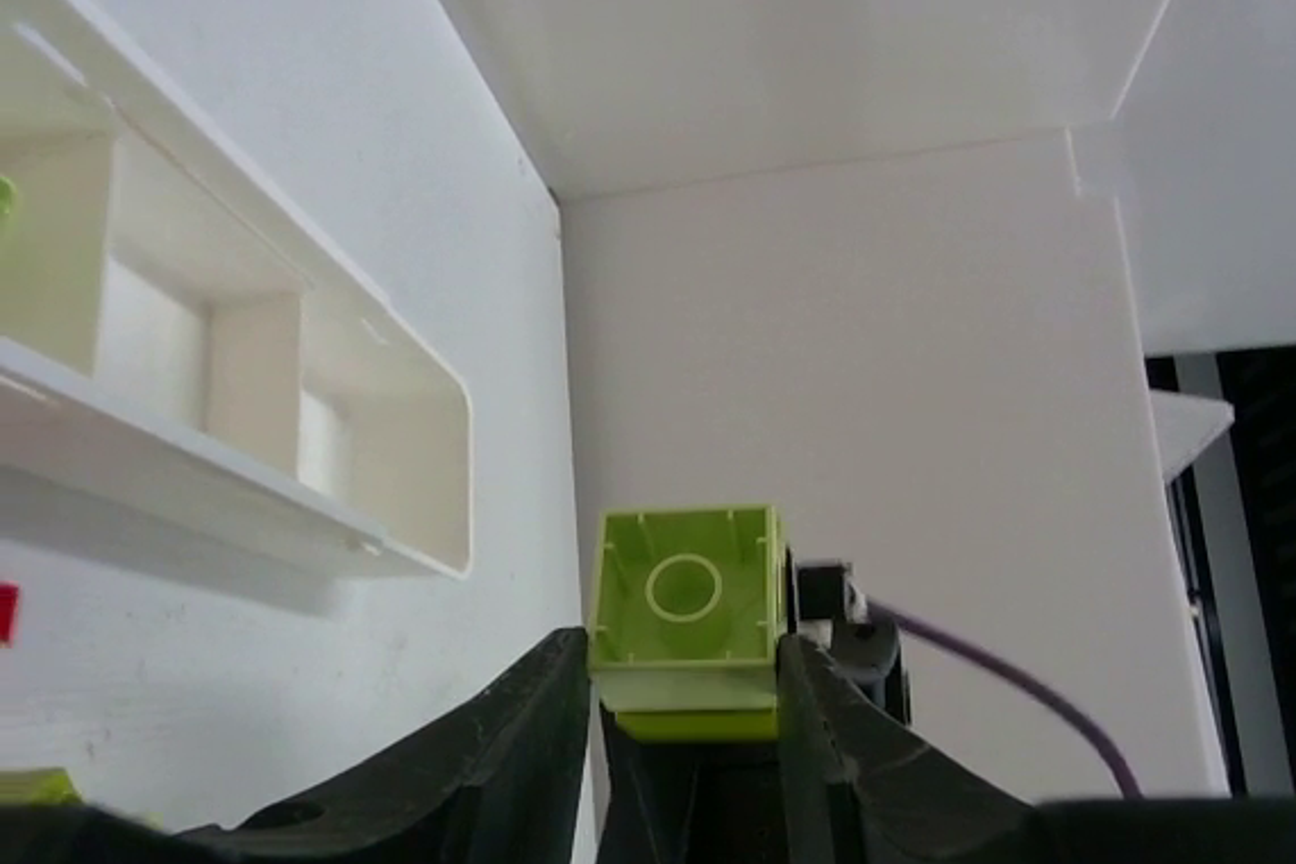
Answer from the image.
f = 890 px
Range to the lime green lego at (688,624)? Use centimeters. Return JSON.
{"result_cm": 15.5}

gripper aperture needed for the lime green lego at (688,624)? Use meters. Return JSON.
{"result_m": 0.034}

